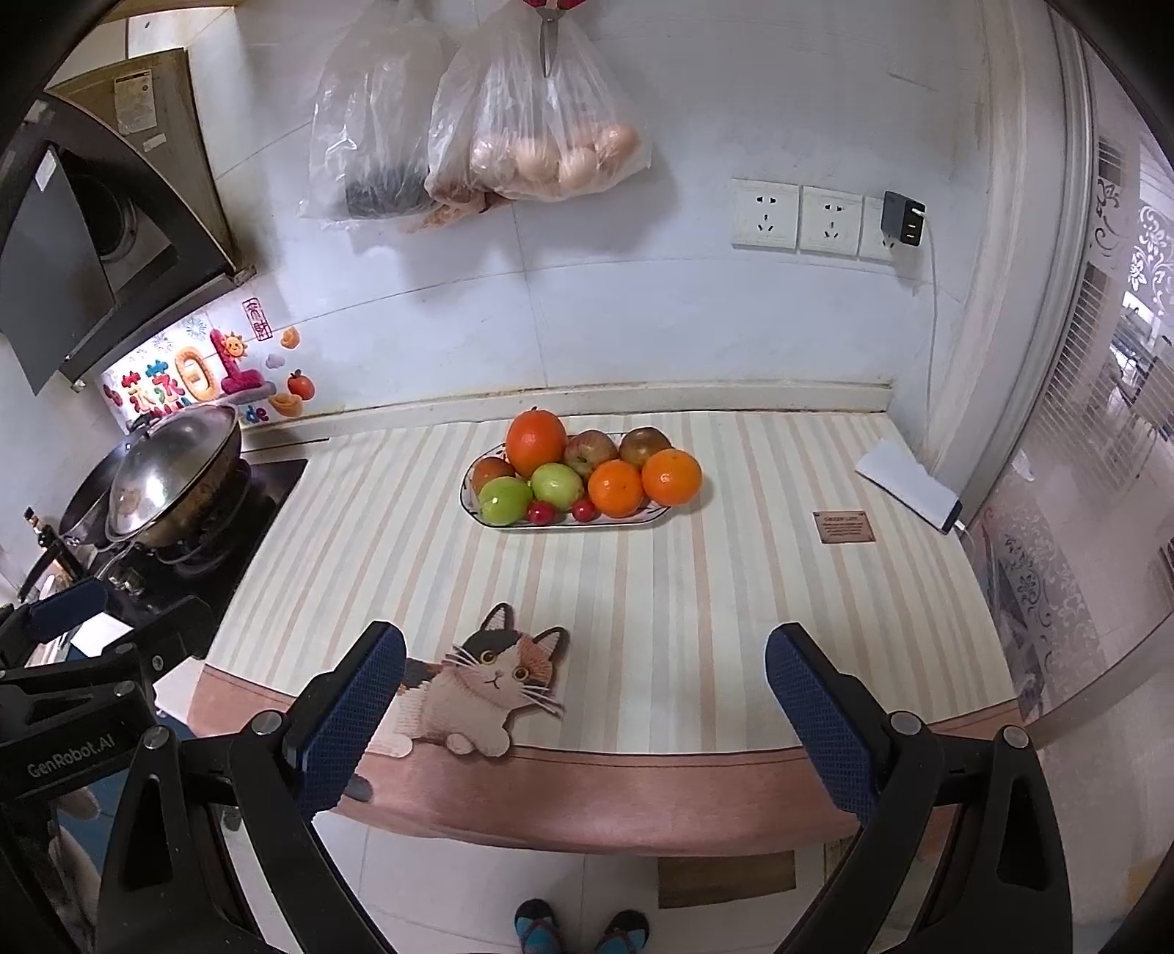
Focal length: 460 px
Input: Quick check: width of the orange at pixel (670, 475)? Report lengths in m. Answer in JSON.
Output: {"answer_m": 0.063}
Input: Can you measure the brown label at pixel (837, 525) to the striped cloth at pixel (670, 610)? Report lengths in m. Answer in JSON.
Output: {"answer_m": 0.236}
